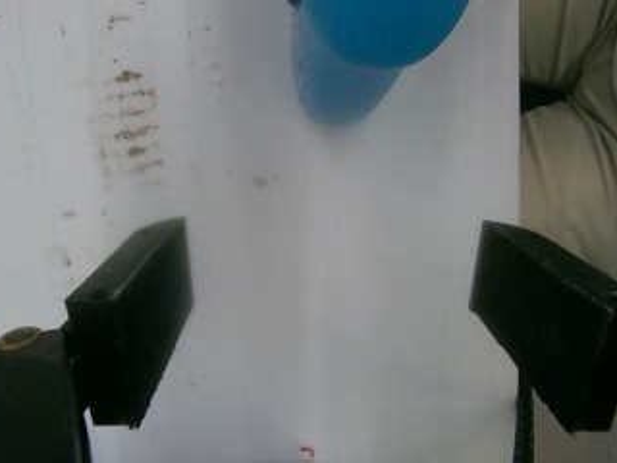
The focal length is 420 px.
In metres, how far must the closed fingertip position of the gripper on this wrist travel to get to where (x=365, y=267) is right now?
0.16

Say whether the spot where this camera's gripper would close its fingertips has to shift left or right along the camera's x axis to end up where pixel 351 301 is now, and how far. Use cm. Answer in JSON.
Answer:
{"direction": "right", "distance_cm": 2.3}

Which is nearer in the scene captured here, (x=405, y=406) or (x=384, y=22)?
(x=384, y=22)

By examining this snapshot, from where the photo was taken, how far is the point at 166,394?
0.921 ft

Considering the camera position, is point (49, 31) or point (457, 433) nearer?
point (49, 31)

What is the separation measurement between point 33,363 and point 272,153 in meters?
0.21

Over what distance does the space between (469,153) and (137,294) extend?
239 mm

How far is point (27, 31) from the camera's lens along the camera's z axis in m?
0.25

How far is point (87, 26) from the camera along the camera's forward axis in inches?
9.72

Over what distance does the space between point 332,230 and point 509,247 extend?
0.18 meters

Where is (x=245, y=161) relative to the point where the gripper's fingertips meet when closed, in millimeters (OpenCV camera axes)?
(-44, -52, 147)

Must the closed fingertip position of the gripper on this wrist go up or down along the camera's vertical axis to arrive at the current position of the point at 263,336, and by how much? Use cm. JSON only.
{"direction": "down", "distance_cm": 6.2}

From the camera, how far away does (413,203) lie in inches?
10.55

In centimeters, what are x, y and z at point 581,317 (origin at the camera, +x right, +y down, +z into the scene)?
(4.7, 1.5, 7.4)

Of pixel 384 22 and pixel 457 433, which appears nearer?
pixel 384 22

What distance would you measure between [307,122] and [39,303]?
0.21 m

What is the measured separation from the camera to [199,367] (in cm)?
27.9

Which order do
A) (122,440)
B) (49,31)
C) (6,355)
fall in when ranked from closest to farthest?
(6,355)
(49,31)
(122,440)

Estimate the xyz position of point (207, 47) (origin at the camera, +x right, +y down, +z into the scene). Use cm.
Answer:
(-6.2, -11.2, 25.1)

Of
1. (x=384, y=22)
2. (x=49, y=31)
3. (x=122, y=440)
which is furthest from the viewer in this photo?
(x=122, y=440)

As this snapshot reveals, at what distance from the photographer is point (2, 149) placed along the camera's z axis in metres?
0.26

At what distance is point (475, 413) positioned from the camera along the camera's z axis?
28.9 centimetres

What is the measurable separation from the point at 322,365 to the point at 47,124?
0.772ft

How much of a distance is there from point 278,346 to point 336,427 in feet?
0.23

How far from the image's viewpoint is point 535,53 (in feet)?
1.36

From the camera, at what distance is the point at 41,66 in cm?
24.9

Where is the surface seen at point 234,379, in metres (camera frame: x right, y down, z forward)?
(-0.050, 0.100, 0.281)
